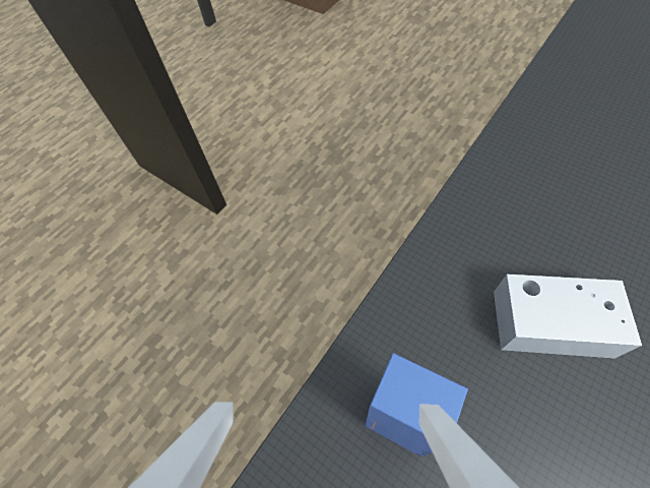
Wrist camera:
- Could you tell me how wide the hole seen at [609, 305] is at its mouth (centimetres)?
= 1.2
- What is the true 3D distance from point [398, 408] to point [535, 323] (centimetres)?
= 22.3
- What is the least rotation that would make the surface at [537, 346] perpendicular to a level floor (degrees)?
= 0
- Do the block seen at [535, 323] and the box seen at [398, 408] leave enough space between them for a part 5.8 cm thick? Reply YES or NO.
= YES
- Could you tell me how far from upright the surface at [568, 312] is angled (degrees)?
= 90
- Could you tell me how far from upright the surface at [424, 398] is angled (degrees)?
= 90
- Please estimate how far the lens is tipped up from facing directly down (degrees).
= 31
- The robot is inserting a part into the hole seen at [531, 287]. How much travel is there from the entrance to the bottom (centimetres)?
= 2.7
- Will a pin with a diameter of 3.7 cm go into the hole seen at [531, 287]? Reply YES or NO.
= NO
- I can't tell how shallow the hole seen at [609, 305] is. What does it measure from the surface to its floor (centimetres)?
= 1.4
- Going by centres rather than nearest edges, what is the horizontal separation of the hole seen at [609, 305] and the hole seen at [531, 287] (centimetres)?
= 8.6
